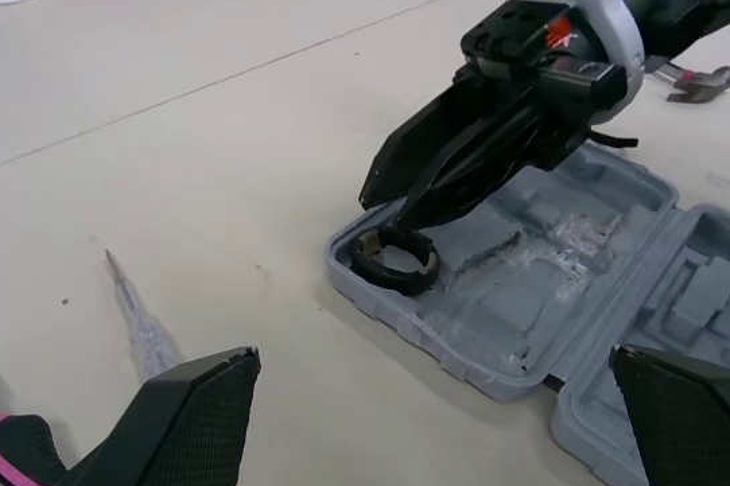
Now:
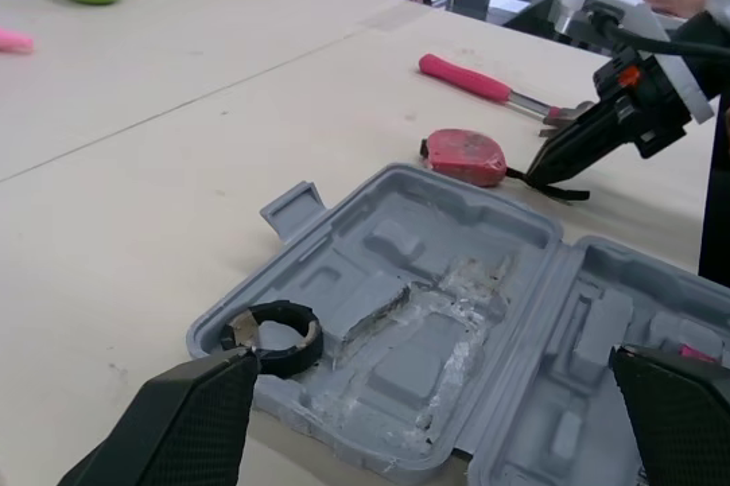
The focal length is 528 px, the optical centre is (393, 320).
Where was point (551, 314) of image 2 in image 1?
[655, 272]
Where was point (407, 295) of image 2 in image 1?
[517, 239]
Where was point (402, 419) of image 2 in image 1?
[501, 345]
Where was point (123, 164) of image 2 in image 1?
[270, 95]
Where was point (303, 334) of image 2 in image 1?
[423, 263]
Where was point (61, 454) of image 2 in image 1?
[218, 331]
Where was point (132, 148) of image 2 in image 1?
[278, 81]
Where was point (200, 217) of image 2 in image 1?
[334, 149]
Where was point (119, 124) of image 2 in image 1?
[267, 58]
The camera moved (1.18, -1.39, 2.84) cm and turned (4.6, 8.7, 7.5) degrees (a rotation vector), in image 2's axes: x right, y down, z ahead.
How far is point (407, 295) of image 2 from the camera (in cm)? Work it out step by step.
Match in image 1: (517, 239)
Lens distortion: small
With the camera's turn undone = (517, 239) rotated by (-4.6, -8.7, -7.5) degrees = (426, 273)
Disparity in y = 273 - 295 = -22 px
Pixels from centre = 273 - 320 = -47 px
Depth = (focal length × move down - pixels from centre × move ahead) / disparity = (528 × (-1.39) - (-47) × 2.84) / (-22) = (-733.92 - (-133.48)) / (-22) = -600.44 / (-22) = 27.3 cm
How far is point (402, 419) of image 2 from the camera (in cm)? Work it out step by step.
Match in image 1: (501, 345)
Lens distortion: small
With the camera's turn undone = (501, 345) rotated by (-4.6, -8.7, -7.5) degrees = (425, 378)
Disparity in y = 378 - 419 = -41 px
Pixels from centre = 378 - 320 = 58 px
Depth = (focal length × move down - pixels from centre × move ahead) / disparity = (528 × (-1.39) - 58 × 2.84) / (-41) = (-733.92 - 164.72) / (-41) = -898.64 / (-41) = 21.9 cm
